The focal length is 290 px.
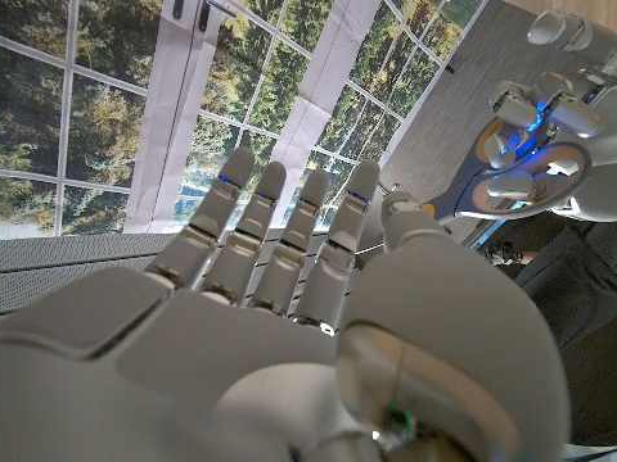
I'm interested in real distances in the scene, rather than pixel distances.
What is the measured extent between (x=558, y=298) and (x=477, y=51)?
1437mm

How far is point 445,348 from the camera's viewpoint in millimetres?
49

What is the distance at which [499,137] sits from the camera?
22.4 cm

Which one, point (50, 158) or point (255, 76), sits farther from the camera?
point (255, 76)

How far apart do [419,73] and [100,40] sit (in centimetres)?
94.0

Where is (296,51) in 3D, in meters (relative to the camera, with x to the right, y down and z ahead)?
(-0.029, -0.390, 0.688)

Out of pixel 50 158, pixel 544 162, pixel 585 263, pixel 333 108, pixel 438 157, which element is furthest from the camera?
pixel 438 157

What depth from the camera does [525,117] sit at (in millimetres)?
203

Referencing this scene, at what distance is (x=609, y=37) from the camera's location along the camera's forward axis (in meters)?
0.202

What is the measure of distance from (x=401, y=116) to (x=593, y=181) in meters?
0.985

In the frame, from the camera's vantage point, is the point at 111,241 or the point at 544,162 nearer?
the point at 544,162

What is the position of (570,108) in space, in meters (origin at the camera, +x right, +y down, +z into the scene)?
(0.169, -0.073, 0.190)

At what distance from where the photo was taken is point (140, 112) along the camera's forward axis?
1.865ft

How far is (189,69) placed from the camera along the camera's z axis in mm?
576

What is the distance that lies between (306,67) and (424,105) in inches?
65.47

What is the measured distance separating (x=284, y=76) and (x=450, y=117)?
5.496 feet

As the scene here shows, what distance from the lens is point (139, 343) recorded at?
5.7 cm

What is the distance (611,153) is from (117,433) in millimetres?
326

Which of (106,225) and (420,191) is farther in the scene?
(420,191)

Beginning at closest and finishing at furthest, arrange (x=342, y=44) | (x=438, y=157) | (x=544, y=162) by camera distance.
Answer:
(x=544, y=162)
(x=342, y=44)
(x=438, y=157)

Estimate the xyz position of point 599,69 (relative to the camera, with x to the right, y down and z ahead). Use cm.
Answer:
(21.0, -10.7, 21.4)

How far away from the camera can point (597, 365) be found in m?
1.283

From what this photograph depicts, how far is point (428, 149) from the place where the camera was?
6.858ft
